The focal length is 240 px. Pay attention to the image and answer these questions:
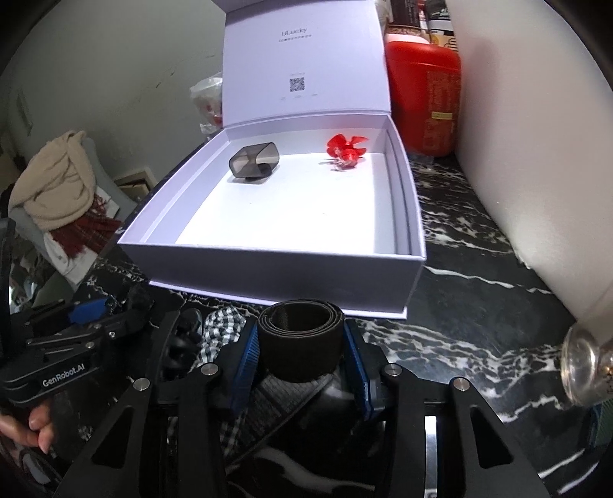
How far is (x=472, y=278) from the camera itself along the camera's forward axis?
14.6 cm

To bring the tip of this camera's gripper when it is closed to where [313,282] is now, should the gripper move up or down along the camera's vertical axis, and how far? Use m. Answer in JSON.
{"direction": "up", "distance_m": 0.025}

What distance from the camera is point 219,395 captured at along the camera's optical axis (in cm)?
6.7

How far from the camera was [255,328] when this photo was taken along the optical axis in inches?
4.28

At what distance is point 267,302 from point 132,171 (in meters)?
0.992

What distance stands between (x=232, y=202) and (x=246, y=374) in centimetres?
20.7

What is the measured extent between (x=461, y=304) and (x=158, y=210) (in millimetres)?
271

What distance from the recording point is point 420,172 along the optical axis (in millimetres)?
239

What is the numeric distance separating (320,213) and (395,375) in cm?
16.5

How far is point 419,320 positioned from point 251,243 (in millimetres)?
149

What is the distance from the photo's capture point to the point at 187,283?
6.87 inches

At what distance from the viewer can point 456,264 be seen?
0.156 m

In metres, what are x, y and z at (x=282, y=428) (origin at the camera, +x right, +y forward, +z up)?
(-0.011, 0.109, -0.095)

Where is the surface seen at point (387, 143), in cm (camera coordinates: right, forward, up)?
(9.8, 23.4, 13.5)

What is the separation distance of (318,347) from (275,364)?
0.080ft

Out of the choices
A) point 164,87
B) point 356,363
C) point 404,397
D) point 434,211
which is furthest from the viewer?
point 164,87

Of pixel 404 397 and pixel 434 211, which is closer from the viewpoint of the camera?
pixel 404 397

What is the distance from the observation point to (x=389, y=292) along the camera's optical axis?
0.123 m

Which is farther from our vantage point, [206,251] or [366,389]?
[206,251]

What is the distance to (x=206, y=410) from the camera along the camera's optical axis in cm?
5.5

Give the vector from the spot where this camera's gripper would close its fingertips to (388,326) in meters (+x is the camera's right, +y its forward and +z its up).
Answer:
(0.053, 0.010, -0.005)

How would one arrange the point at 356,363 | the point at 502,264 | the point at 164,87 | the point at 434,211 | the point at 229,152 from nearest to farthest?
the point at 356,363 < the point at 502,264 < the point at 434,211 < the point at 229,152 < the point at 164,87

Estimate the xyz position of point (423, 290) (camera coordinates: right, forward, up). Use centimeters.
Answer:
(8.5, 14.9, -2.0)

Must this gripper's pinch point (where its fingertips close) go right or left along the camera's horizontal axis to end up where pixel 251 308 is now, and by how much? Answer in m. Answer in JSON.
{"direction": "left", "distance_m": 0.037}

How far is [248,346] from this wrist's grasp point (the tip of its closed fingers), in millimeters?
43

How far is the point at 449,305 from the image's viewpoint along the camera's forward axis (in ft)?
0.453
